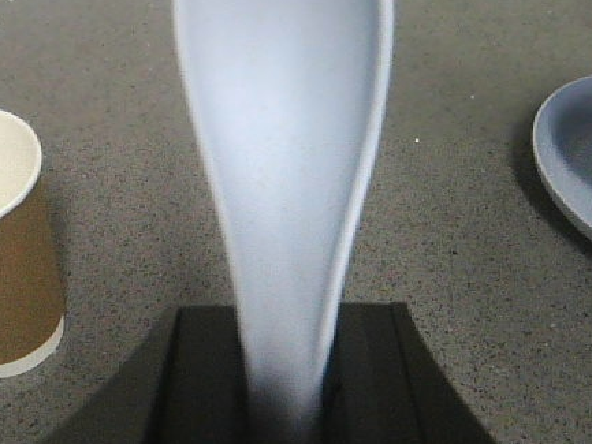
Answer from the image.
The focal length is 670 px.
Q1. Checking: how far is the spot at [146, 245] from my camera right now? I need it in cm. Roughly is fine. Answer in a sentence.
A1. The distance from the camera to the spot at [146, 245] is 44 cm.

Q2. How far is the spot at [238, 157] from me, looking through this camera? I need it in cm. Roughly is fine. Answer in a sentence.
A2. The estimated depth of the spot at [238, 157] from the camera is 12 cm.

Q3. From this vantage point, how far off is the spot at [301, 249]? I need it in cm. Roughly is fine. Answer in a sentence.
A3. From the viewpoint of this photo, the spot at [301, 249] is 11 cm away.

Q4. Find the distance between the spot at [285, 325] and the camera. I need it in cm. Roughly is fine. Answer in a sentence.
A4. Seen from the camera, the spot at [285, 325] lies at a depth of 11 cm.

